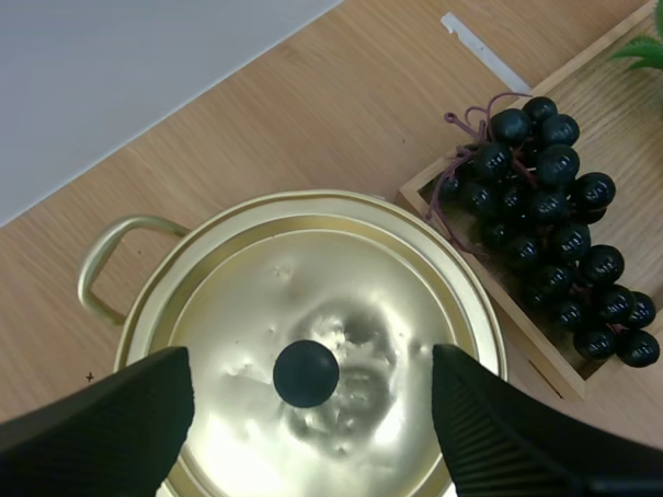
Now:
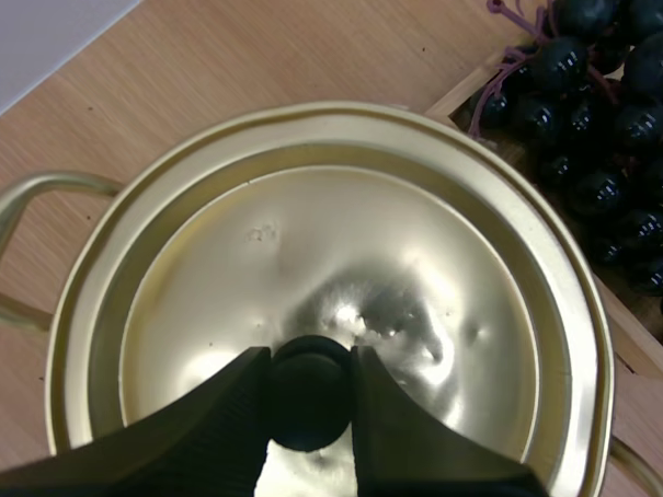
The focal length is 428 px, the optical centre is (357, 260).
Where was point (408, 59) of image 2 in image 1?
[391, 148]
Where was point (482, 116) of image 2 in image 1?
[440, 194]
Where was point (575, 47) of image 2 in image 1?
[502, 150]
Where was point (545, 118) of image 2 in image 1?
[484, 197]
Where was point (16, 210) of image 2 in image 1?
[116, 240]
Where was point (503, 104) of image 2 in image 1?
[456, 185]
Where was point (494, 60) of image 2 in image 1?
[452, 153]
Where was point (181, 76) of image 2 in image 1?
[220, 151]
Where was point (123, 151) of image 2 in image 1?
[170, 204]
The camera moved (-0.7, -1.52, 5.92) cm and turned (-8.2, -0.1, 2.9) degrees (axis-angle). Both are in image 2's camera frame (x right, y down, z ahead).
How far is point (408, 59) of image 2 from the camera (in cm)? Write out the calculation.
Same point in image 1: (391, 148)
Lens distortion: small
Corrected for the turn = (391, 148) rotated by (8.2, 0.1, -2.9) degrees = (386, 78)
Shift in x = 386 - 408 = -22 px
Pixels from centre = 386 - 357 = 29 px
Depth = (focal length * move right - pixels from centre * move ahead) / shift = (428 * (-0.7) - 29 * 5.92) / (-22) = (-299.6 - 171.68) / (-22) = -471.28 / (-22) = 21.4 cm
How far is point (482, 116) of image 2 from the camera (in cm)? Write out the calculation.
Same point in image 1: (440, 194)
Lens distortion: small
Corrected for the turn = (440, 194) rotated by (8.2, 0.1, -2.9) degrees = (438, 125)
Shift in x = 438 - 482 = -44 px
Pixels from centre = 438 - 357 = 81 px
Depth = (focal length * move right - pixels from centre * move ahead) / shift = (428 * (-0.7) - 81 * 5.92) / (-44) = (-299.6 - 479.52) / (-44) = -779.12 / (-44) = 17.7 cm
